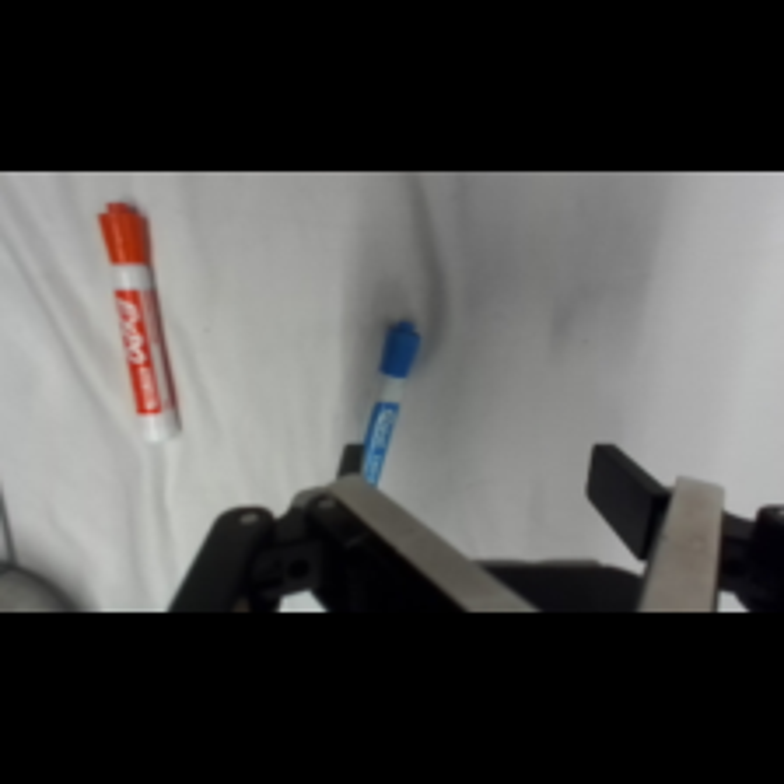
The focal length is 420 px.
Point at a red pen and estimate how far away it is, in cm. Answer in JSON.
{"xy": [138, 323], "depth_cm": 21.1}
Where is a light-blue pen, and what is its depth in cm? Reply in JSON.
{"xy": [390, 390], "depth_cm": 22.1}
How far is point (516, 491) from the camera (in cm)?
26.3
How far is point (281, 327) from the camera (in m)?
0.23
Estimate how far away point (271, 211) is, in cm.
21.5
